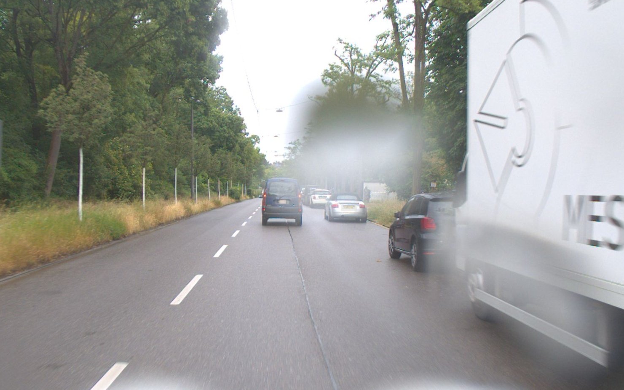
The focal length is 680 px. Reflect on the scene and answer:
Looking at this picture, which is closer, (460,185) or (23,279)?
(460,185)

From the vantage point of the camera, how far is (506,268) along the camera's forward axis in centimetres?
694

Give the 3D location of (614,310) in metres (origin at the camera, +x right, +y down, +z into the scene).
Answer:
(2.07, 0.75, 4.76)

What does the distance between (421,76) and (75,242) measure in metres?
16.6

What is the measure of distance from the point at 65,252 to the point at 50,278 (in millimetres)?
3524

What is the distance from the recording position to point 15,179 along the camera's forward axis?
31.0 m

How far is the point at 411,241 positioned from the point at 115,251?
24.8 feet

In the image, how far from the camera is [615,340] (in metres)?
4.77

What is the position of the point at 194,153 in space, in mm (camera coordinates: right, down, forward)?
(-7831, -2631, 45034)

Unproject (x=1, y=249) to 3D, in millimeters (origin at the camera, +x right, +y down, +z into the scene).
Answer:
(-5680, 946, 12237)

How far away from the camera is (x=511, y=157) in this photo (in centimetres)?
655

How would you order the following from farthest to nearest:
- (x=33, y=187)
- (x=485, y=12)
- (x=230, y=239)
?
(x=33, y=187), (x=230, y=239), (x=485, y=12)

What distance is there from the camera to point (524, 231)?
6.17 metres

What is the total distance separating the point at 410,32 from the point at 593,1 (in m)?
27.0

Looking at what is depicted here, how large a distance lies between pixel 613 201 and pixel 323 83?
5424cm

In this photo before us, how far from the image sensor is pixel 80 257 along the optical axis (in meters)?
15.9

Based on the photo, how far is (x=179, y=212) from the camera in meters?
32.5

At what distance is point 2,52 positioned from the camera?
3778cm

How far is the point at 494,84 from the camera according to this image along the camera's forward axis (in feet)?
23.2

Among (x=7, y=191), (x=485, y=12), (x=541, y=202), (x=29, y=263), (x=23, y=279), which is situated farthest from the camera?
(x=7, y=191)

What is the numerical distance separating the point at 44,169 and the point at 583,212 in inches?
1508

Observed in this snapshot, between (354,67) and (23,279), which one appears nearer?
(23,279)

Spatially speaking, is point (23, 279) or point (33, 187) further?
point (33, 187)
